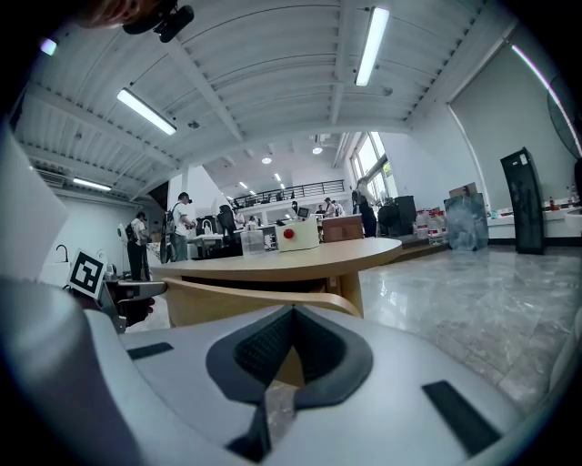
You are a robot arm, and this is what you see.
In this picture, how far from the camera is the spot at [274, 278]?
about 0.5 feet
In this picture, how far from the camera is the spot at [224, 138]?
about 8.3 feet
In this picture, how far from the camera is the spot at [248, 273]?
about 0.6 feet
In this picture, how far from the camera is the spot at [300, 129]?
about 8.0 feet
